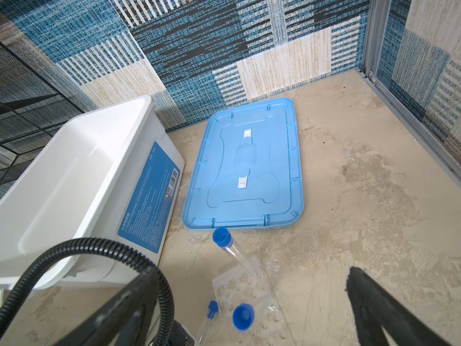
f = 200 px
From the fingertips, how would one move along the gripper's axes to arrive at the rack at pixel (242, 296)? Reply in plain English.
To get to the rack at pixel (242, 296): 0.014 m to the left, 0.209 m down and 0.124 m forward.
